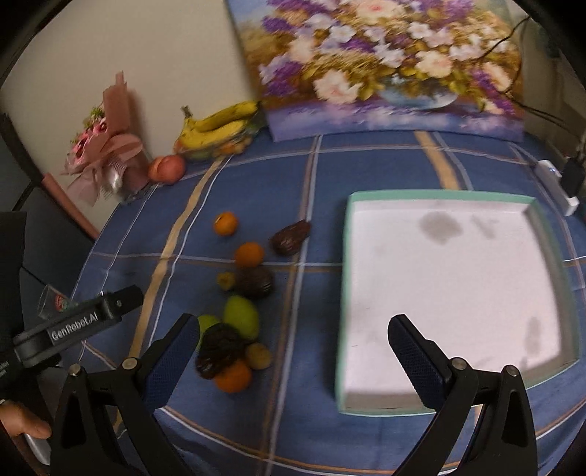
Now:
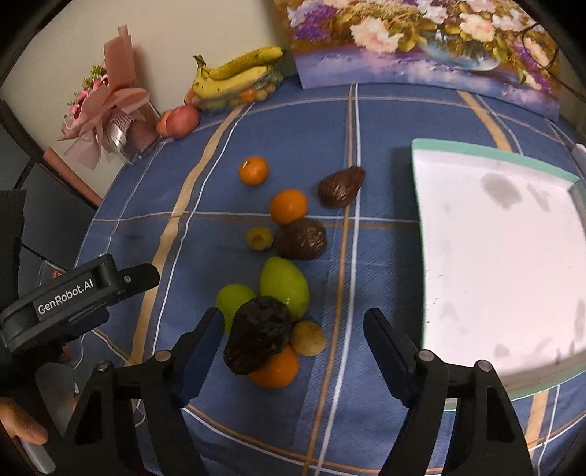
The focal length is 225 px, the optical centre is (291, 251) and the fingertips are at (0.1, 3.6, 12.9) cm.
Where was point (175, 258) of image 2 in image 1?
[164, 293]
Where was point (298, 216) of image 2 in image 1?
[254, 263]
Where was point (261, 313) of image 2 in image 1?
[218, 333]
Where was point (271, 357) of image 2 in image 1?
[227, 368]
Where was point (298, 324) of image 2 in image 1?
[250, 345]
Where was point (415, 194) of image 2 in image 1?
[345, 243]
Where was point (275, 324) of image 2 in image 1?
[227, 342]
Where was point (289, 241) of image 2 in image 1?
[246, 283]
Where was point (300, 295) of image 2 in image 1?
[250, 323]
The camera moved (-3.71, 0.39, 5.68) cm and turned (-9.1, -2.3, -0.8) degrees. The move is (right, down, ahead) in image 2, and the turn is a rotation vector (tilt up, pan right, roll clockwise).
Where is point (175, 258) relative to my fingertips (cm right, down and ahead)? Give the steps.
In image 1: (164, 293)
Lens distortion: too large to triangulate
Depth by eye ≈ 24.7 cm
Right of the camera ≈ -14.1 cm
Down from the camera ≈ 0.8 cm
From the fingertips = (right, down, depth) − fingertips = (-14.1, 0.8, 24.7) − (0.1, 3.6, 12.9) = (-14.2, -2.8, 11.8) cm
Between the fingers? no
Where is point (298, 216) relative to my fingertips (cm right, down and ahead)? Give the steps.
In image 1: (254, 263)
Lens distortion: small
Corrected for the turn = (254, 263) rotated by (9.1, 2.3, 0.8) degrees = (263, 227)
Parallax in x = 263 − 298 = -35 px
Pixels from centre = 263 − 291 = -28 px
Depth = (focal length × move right − pixels from centre × move ahead) / parallax = (225 × (-3.71) − (-28) × 5.68) / (-35) = (-834.75 − (-159.04)) / (-35) = -675.71 / (-35) = 19.3 cm
Right of the camera = (x − centre x) × depth / focal length = (298 − 291) × 19.3 / 225 = 0.6 cm
Down from the camera = (y − centre y) × depth / focal length = (216 − 251) × 19.3 / 225 = -3.0 cm
From the fingertips = (right, down, depth) − fingertips = (0.6, -3.0, 19.3) − (0.1, 3.6, 12.9) = (0.5, -6.6, 6.4) cm
Between the fingers? no
